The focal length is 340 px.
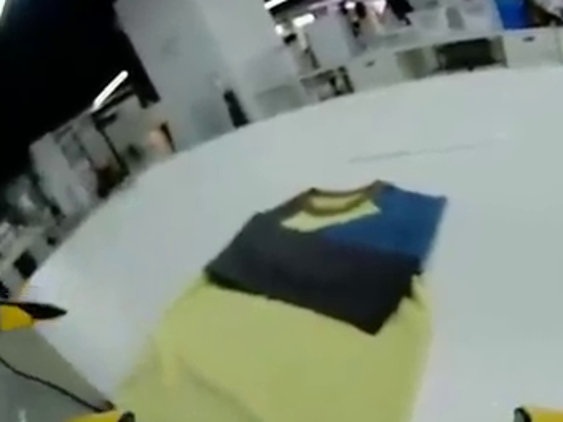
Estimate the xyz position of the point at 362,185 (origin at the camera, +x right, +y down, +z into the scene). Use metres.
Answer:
(0.131, -0.044, 0.544)

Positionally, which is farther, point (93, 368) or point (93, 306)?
point (93, 306)

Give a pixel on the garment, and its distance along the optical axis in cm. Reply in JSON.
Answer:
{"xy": [303, 341], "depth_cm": 31.5}

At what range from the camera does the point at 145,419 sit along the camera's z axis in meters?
0.310

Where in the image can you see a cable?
[56, 387]

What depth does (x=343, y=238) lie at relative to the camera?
431mm

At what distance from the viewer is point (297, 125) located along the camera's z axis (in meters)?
1.123

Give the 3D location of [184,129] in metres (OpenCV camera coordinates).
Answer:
(-1.030, -0.877, 3.425)

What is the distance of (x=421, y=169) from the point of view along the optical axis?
0.507 meters

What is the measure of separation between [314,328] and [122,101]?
5856 mm

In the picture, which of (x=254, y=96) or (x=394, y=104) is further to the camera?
(x=254, y=96)

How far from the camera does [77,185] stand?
5.302 m

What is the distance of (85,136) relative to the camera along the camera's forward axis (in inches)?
209.69

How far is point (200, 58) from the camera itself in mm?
2910

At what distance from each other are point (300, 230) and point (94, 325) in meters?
0.452

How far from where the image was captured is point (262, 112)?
307.5 cm

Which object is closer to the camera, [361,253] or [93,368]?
[361,253]

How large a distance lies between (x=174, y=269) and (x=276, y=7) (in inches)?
246.60

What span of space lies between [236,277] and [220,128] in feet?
9.577
